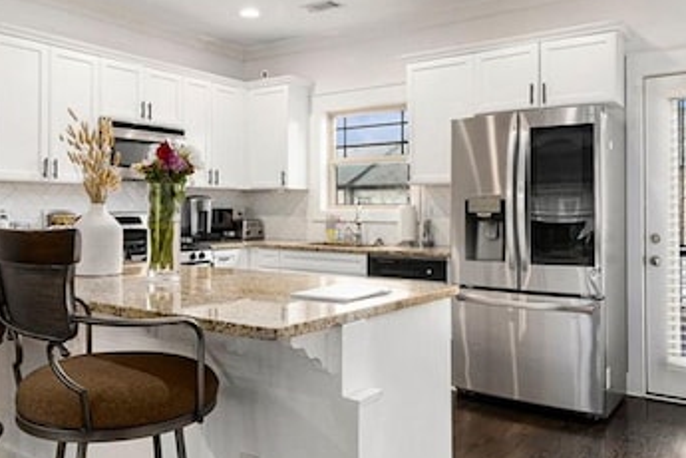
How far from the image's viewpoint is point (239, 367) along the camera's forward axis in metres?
1.93

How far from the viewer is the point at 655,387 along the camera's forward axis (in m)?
4.19

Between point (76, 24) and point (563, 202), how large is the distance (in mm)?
3687

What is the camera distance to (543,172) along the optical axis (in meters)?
3.92

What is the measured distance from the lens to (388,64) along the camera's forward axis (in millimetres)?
5346

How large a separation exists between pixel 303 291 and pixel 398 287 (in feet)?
1.18

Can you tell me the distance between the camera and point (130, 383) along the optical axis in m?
1.60

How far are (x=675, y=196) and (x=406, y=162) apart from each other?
2.03 meters

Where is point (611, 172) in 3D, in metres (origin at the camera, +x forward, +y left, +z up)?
(3.87, -1.60, 0.35)

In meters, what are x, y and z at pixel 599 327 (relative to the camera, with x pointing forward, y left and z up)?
(3.76, -1.48, -0.57)

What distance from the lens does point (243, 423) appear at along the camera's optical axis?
6.35 feet

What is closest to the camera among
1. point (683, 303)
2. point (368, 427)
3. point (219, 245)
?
point (368, 427)

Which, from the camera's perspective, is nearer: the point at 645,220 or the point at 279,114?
the point at 645,220

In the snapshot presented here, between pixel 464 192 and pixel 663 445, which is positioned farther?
pixel 464 192

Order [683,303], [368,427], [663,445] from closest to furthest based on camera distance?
[368,427], [663,445], [683,303]

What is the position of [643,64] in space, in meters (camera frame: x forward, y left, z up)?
(4.15, -1.93, 1.07)

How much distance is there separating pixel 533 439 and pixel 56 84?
367cm

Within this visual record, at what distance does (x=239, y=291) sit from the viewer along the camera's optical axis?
6.89 feet

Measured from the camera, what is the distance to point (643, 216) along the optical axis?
4170 mm

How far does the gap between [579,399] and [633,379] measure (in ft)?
2.37

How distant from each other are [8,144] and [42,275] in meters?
2.84

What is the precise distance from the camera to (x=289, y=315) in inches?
63.0

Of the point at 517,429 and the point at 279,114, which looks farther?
the point at 279,114
